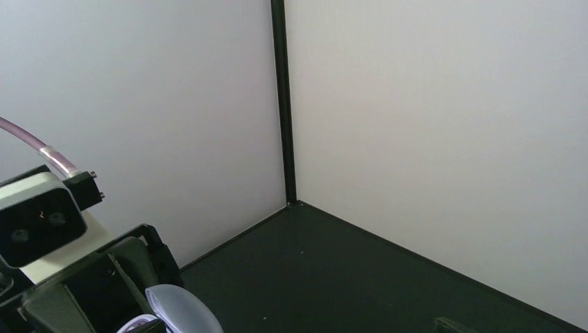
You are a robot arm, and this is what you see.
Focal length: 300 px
* **viewer distance to point (245, 82):** 88.0 cm
* **point (563, 138) camera range:** 52.4 cm
* **far object point (180, 182) vs point (489, 225):** point (180, 182)
* **distance point (299, 20) to point (245, 82):** 23.3 cm
* **distant one of point (299, 20), point (498, 289):** point (299, 20)
* **point (180, 182) / point (272, 216) distance:** 33.9 cm
